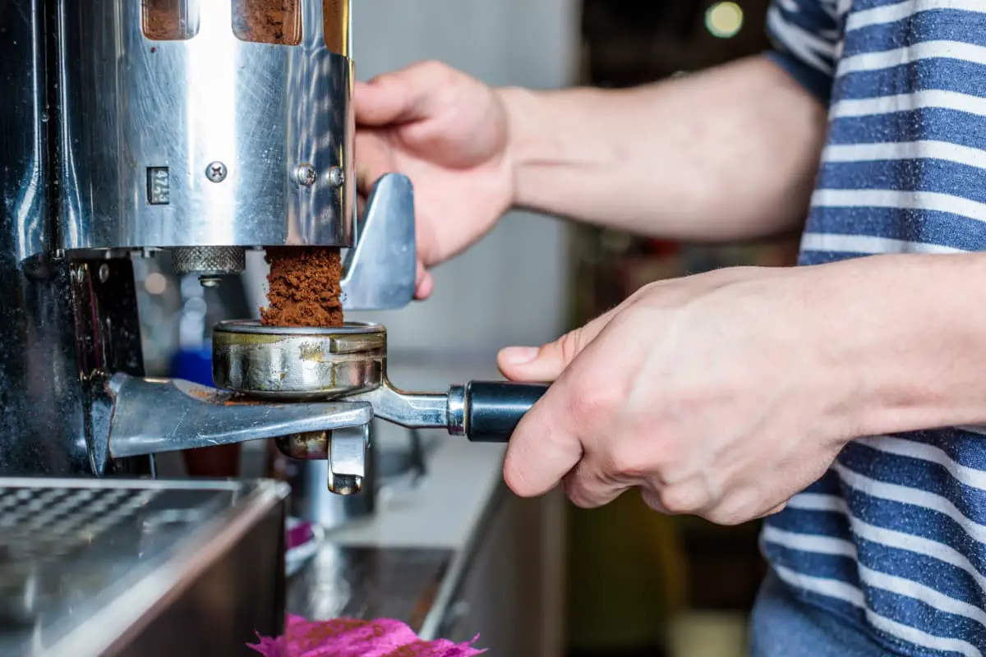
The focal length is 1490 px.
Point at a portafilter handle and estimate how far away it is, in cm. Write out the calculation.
Location: (490, 409)
Endpoints: (449, 420), (546, 390)
Apparent size = sqrt((546 - 449)^2 + (420 - 390)^2) = 102 px
Physical size: about 4.2 cm
Depth = focal length * physical size / apparent size = 1490 * 4.2 / 102 = 61.4 cm
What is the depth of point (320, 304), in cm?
60.9
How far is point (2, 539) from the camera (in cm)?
61.5
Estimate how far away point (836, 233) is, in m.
0.754
